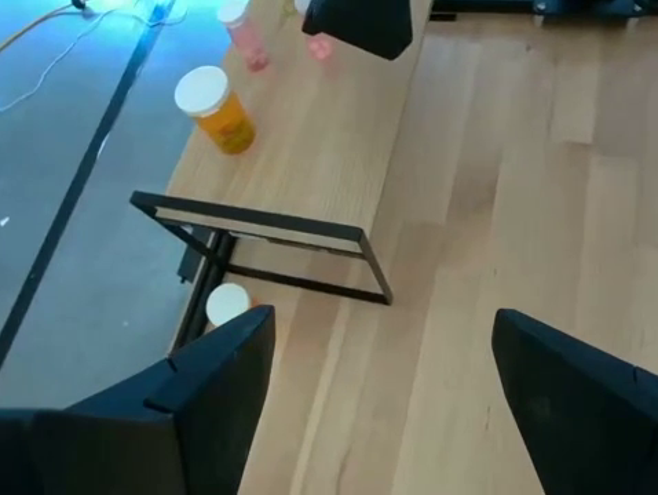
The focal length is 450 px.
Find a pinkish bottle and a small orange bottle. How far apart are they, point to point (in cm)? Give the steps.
Pinkish bottle: pixel (236, 19), depth ≈ 38.8 cm
Small orange bottle: pixel (208, 101), depth ≈ 35.5 cm
Difference in the image plane ≈ 8.4 cm
Depth difference = 38.8 − 35.5 = 3.3 cm
Straight-line distance = √(difference in the image plane² + depth difference²) = √(8.4² + 3.3²) = 9.0 cm
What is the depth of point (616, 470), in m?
0.065
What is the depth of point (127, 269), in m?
1.537
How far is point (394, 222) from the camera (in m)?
0.509
